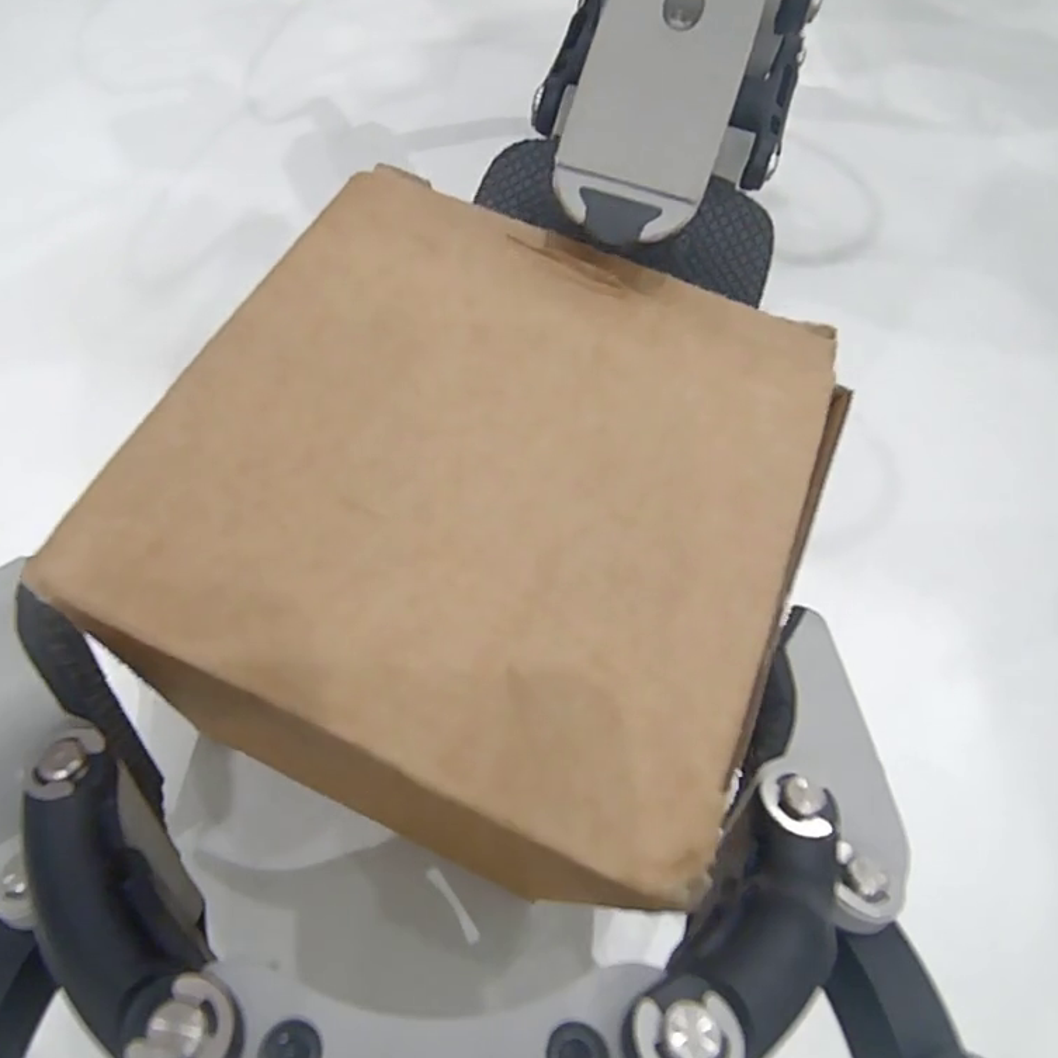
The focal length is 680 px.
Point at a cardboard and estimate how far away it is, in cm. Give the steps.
Pixel: (460, 536)
Edges: (147, 419), (772, 648)
Apparent span = sqrt((772 - 147)**2 + (648 - 419)**2) = 666 px
True span ~ 8.5 cm
Distance = focal length * true span / apparent span = 680 * 8.5 / 666 = 8.7 cm
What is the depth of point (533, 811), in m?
0.072
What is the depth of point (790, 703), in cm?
9.7
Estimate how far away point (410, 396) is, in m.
0.091
